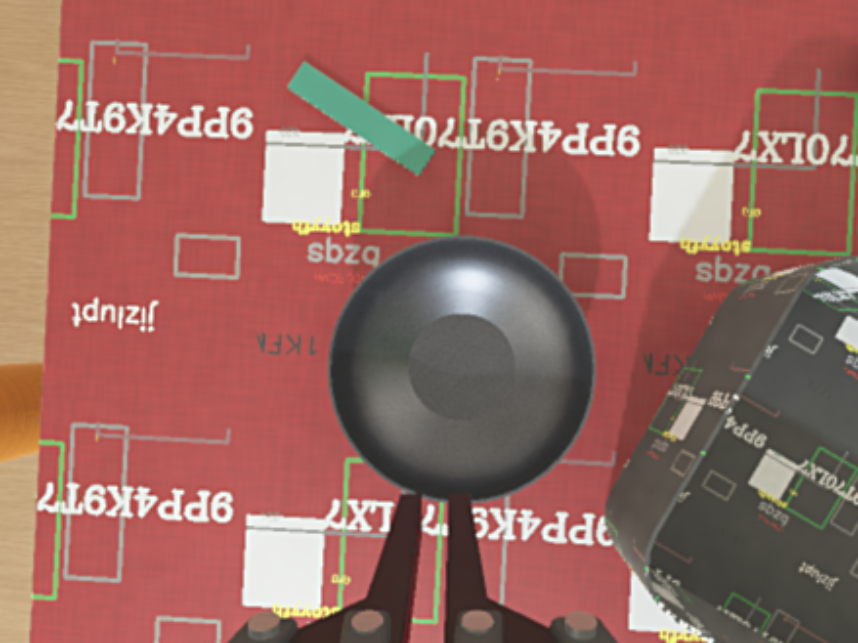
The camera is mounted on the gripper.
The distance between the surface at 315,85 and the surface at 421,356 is 18.7 centimetres.
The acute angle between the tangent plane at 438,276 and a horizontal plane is 36 deg.
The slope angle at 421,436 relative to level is 30 deg.
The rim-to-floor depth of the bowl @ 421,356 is 4.3 centimetres.
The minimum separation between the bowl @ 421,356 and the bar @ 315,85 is 5.9 centimetres.
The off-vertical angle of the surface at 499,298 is 61 deg.
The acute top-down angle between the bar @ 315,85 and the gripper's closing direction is 34 deg.
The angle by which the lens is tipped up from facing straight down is 4 deg.
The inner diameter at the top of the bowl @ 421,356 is 14.8 centimetres.
